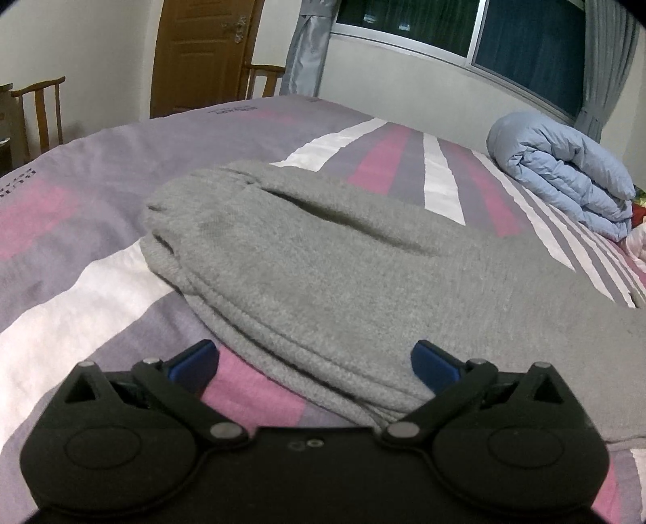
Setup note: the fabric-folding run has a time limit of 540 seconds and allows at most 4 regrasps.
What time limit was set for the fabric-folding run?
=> The time limit is 540 seconds.
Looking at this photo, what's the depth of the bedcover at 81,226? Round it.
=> 18 centimetres
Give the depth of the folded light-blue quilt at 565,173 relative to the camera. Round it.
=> 62 centimetres
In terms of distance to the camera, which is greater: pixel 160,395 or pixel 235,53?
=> pixel 235,53
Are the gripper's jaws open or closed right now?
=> The gripper is open, with a wide gap between its two blue-tipped fingers.
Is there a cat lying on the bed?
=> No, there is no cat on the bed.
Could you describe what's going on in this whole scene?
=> A black gripper with blue fingertips is held over a bed in a room with pale walls. A grey piece of fabric lies on the striped bedding, and a bundled light blue quilt sits farther back. Behind the bed are a brown door, wooden chairs and a window with grey curtains.
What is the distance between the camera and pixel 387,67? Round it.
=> 132 centimetres
